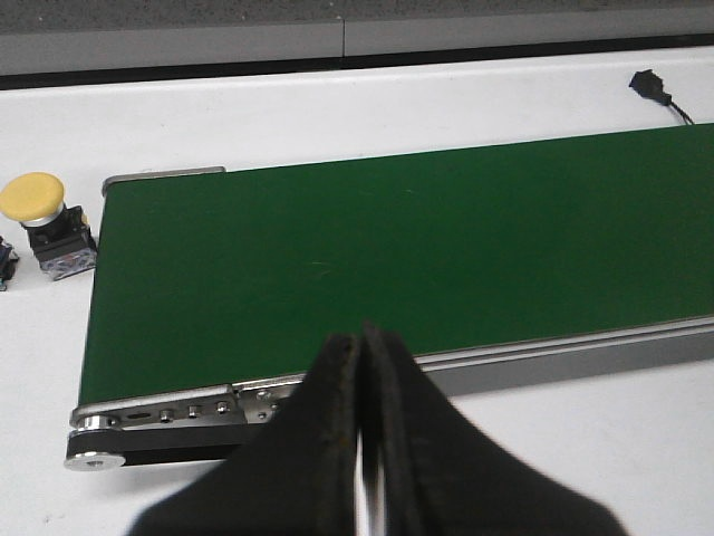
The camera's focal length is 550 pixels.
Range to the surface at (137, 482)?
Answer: Its depth is about 0.322 metres.
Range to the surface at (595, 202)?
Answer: Its depth is about 0.365 metres.
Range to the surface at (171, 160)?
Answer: Its depth is about 0.467 metres.
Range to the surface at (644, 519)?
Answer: Its depth is about 0.318 metres.
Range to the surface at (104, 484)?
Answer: Its depth is about 0.320 metres.
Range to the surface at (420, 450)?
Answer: Its depth is about 0.071 metres.
